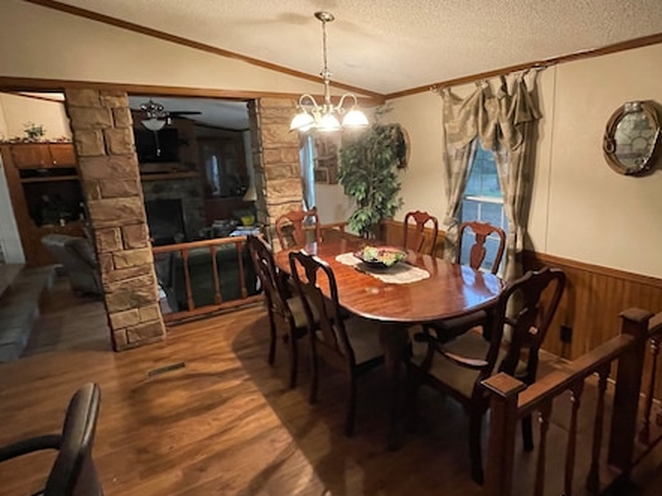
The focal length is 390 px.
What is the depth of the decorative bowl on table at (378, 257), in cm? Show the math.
Endpoints: (355, 255), (406, 258)
True span ≈ 35.5 cm
Apparent span = sqrt((406 - 355)^2 + (258 - 255)^2) = 51 px
Depth = focal length * true span / apparent span = 390 * 35.5 / 51 = 271.5 cm
